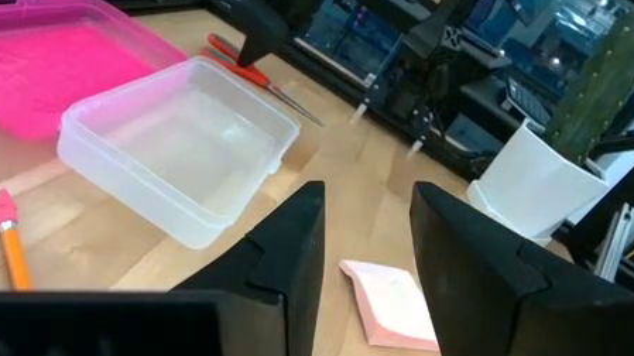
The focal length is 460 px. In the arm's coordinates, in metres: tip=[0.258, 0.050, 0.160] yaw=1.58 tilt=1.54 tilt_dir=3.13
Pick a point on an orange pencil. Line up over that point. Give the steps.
Orange pencil: pixel (3, 212)
Spot straight below the gripper: below the image
Error right in the image ≈ -0.121 m
Error up in the image ≈ 0.130 m
Image right, in the arm's axes = (cos(yaw), sin(yaw)) = (cos(1.58), sin(1.58)) = (-0.009, 1.000)
Image up, in the arm's axes = (-sin(yaw), cos(yaw)) = (-1.000, -0.009)
Move = error right · image right + error up · image up = -0.121 · (-0.009, 1.000) + 0.130 · (-1.000, -0.009) = (-0.129, -0.122) m
Goal = tip + move = (0.258, 0.050) + (-0.129, -0.122) = (0.129, -0.072) m
Distance to move = √((-0.129)² + (-0.122)²) = 0.178 m
Already lined up (within 0.02 m)? 0.178 ≥ 0.02, so no
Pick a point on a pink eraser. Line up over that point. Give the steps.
Pink eraser: pixel (396, 318)
Spot straight below the gripper: below the image
Error right in the image ≈ 0.149 m
Error up in the image ≈ 0.178 m
Image right, in the arm's axes = (cos(yaw), sin(yaw)) = (cos(1.58), sin(1.58)) = (-0.009, 1.000)
Image up, in the arm's axes = (-sin(yaw), cos(yaw)) = (-1.000, -0.009)
Move = error right · image right + error up · image up = 0.149 · (-0.009, 1.000) + 0.178 · (-1.000, -0.009) = (-0.179, 0.147) m
Goal = tip + move = (0.258, 0.050) + (-0.179, 0.147) = (0.079, 0.197) m
Distance to move = √((-0.179)² + 0.147²) = 0.232 m
Already lined up (within 0.02 m)? 0.232 ≥ 0.02, so no
